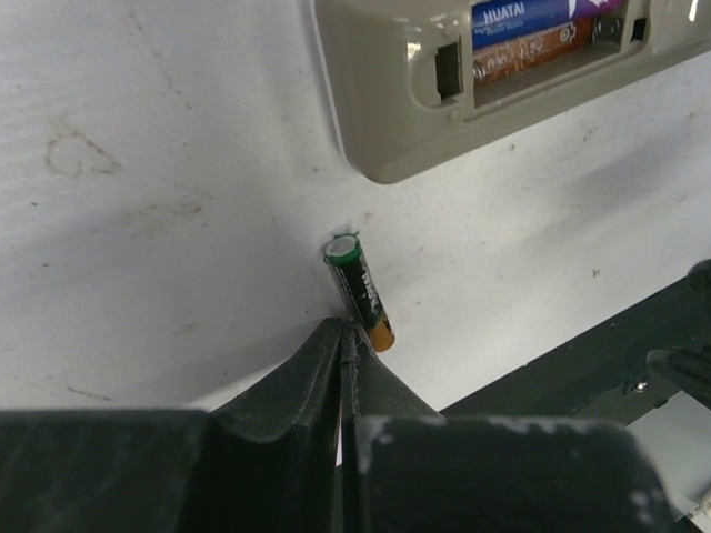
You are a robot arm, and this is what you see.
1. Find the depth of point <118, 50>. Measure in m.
0.089m from the camera.
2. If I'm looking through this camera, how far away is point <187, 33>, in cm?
Roughly 9.3cm.
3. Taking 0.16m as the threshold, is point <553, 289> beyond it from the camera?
Yes
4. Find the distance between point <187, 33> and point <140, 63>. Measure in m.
~0.011m
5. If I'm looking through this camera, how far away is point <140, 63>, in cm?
Depth: 9.2cm.
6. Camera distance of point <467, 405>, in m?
The camera is 0.215m from point <467, 405>.
